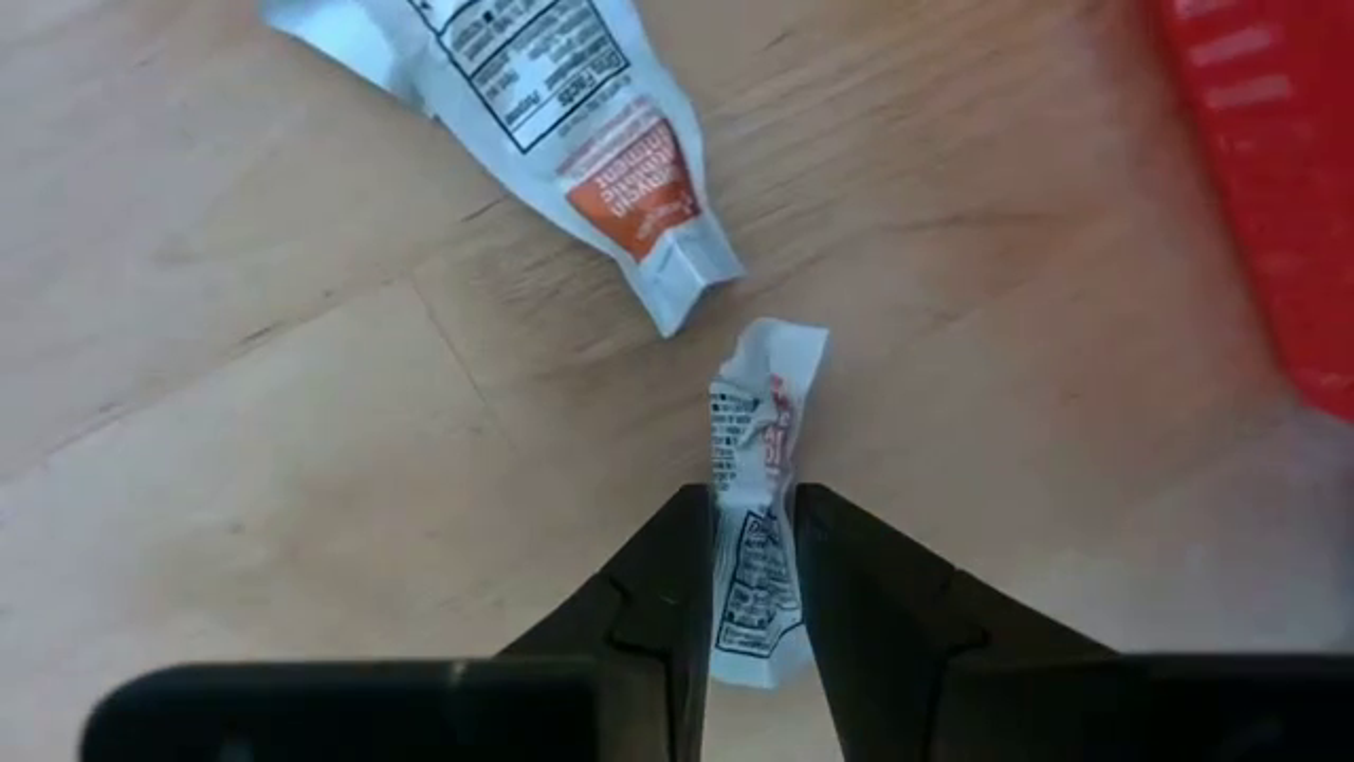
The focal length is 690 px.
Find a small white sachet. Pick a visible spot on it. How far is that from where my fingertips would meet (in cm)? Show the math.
Where the fingertips would meet: at (746, 508), depth: about 11.0 cm
Small white sachet: at (754, 509), depth: about 10.0 cm
Forward = object depth - fingertip depth = 10.0 - 11.0 = -1.0 cm
Right of the fingertips: about 0.0 cm
Down from the fingertips: about -0.1 cm
Straight-line distance = sqrt(forward^2 + right^2 + down^2) = sqrt((-1.0)^2 + 0.0^2 + (-0.1)^2) = 1.0 cm
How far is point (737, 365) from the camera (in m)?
0.100
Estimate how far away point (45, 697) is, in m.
0.094
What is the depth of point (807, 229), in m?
0.099
